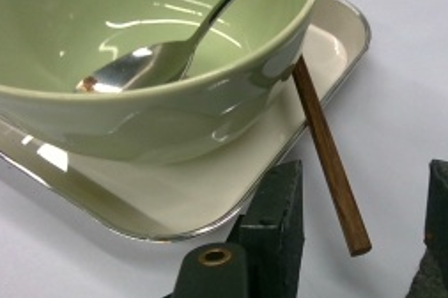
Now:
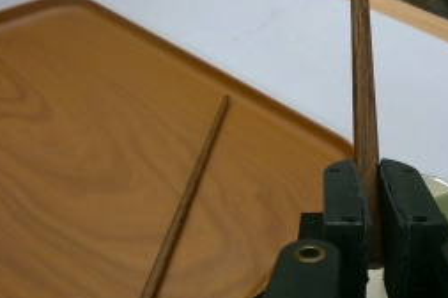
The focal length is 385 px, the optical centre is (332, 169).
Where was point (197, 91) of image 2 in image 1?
out of view
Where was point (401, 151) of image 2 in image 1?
out of view
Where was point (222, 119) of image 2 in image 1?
out of view
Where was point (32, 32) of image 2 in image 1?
out of view
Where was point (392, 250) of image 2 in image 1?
on the gripper
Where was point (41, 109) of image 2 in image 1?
out of view
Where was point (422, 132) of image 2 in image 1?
out of view
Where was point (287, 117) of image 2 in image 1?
out of view
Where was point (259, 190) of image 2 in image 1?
out of view
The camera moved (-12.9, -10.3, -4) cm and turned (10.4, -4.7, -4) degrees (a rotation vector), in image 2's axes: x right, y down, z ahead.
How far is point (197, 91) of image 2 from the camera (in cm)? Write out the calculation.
Same point in image 1: out of view, so can't triangulate
Depth ≈ 33.3 cm
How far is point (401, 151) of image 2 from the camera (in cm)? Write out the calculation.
Same point in image 1: out of view, so can't triangulate
Depth ≈ 31.6 cm
